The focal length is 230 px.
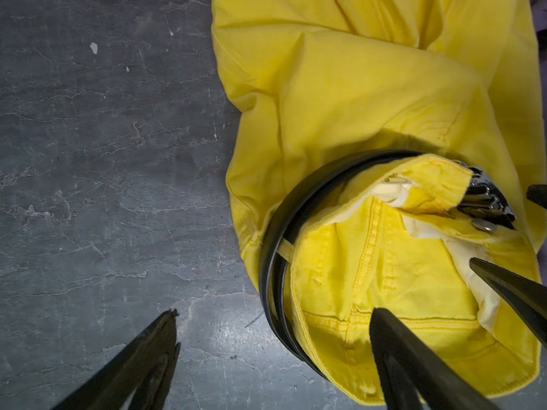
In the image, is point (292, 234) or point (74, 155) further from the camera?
point (74, 155)

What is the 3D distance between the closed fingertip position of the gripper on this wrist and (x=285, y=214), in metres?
0.092

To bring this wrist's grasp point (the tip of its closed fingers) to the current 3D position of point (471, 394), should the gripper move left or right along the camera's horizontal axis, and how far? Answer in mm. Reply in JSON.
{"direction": "right", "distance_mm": 40}

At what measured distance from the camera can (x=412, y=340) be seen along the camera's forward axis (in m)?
0.068

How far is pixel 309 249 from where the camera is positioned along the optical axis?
0.235 metres

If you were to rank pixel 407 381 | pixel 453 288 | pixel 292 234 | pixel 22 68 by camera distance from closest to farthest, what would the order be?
pixel 407 381, pixel 292 234, pixel 22 68, pixel 453 288

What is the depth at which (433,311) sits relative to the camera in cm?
25.1

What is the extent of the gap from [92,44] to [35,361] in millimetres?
273

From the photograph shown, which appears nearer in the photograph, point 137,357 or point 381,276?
point 137,357

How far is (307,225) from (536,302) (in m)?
0.165

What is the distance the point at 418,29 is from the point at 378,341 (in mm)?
242

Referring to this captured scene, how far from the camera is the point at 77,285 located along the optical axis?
212 millimetres

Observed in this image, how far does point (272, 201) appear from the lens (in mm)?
213

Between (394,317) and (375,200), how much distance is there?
166mm

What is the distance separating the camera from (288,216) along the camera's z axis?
6.93 inches

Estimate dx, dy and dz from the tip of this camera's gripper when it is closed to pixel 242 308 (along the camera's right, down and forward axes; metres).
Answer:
(-0.031, 0.047, 0.132)

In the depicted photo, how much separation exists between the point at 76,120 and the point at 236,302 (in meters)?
0.220

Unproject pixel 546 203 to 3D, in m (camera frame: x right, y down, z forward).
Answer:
(0.229, -0.001, 0.190)

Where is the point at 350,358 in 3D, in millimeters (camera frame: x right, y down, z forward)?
(76, 142, 232)

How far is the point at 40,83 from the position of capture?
0.208 meters

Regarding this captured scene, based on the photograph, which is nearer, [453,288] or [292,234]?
[292,234]

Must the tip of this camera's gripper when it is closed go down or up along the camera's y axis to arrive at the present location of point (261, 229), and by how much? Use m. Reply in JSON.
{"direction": "up", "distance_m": 0.027}

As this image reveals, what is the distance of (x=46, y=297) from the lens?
20.9 cm

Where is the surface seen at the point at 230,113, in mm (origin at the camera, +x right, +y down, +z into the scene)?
(-43, -86, 227)

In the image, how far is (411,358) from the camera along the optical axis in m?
0.065

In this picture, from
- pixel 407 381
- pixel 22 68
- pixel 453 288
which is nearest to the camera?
pixel 407 381

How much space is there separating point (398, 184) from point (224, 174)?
0.535 feet
